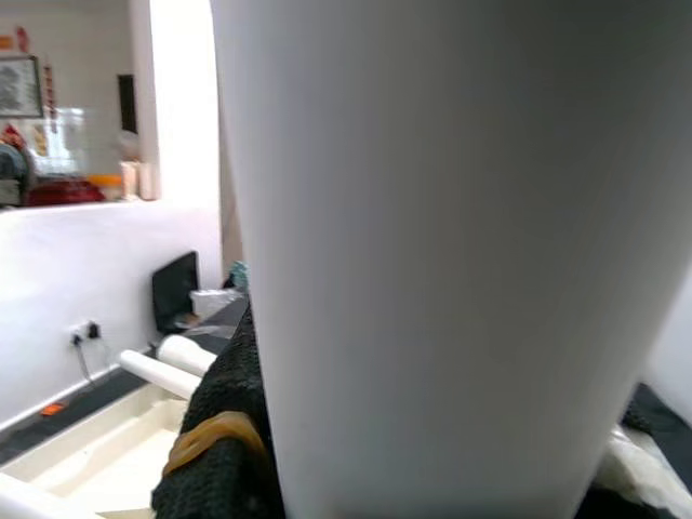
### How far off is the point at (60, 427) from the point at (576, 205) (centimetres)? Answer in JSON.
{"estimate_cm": 61.5}

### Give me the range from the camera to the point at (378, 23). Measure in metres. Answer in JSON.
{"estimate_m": 0.040}

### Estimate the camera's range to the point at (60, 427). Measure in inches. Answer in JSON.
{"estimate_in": 19.8}

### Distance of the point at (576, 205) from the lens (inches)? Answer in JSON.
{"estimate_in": 1.7}

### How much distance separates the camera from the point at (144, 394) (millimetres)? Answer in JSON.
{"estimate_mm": 539}

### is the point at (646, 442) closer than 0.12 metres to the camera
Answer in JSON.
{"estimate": true}

